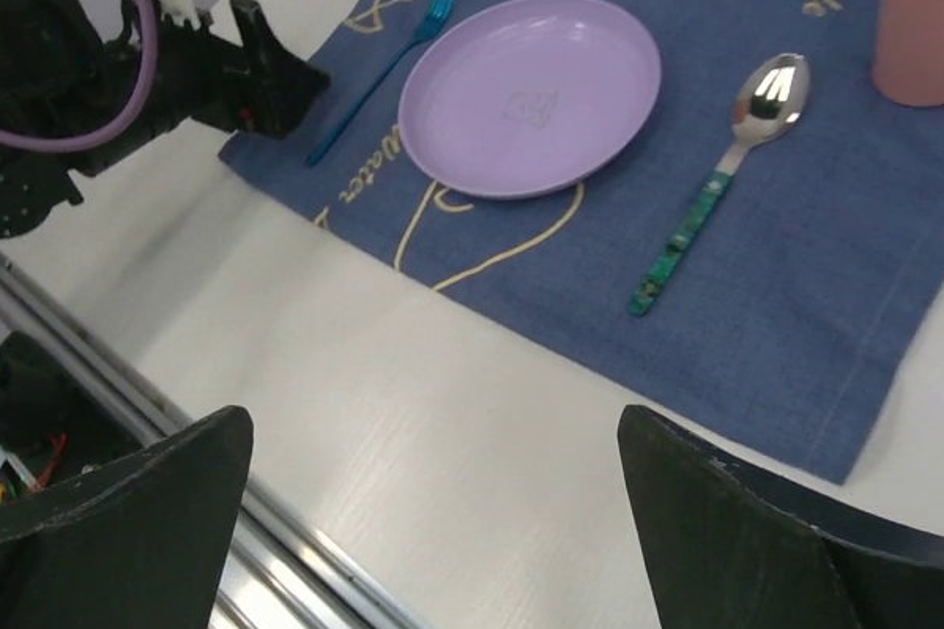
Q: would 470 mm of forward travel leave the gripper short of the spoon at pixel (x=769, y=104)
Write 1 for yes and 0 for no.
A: 0
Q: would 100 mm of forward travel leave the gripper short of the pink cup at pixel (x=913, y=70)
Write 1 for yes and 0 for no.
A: 1
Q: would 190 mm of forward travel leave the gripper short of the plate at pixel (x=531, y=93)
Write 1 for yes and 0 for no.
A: 1
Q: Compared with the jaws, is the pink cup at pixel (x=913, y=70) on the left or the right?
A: right
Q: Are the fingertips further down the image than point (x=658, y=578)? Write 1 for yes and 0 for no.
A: 0
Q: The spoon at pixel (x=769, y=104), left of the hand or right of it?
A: right
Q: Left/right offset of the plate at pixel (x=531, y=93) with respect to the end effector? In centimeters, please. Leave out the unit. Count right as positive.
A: +7
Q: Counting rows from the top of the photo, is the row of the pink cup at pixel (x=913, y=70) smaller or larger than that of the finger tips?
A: smaller
